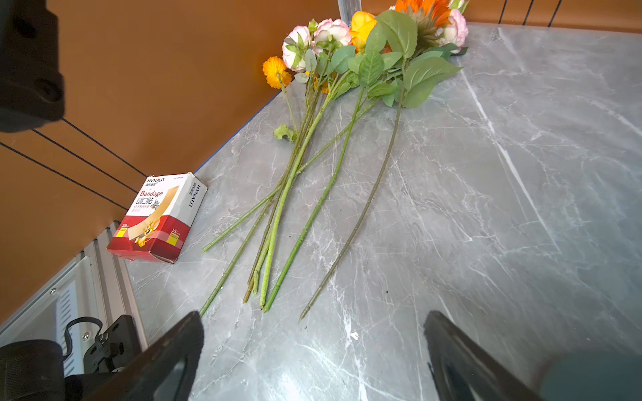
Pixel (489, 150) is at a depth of 28 cm.
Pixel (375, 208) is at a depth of 29 cm.
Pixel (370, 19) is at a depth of 40 cm.
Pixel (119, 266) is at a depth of 39 cm.
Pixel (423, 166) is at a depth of 30 cm.
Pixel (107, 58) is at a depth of 35 cm.
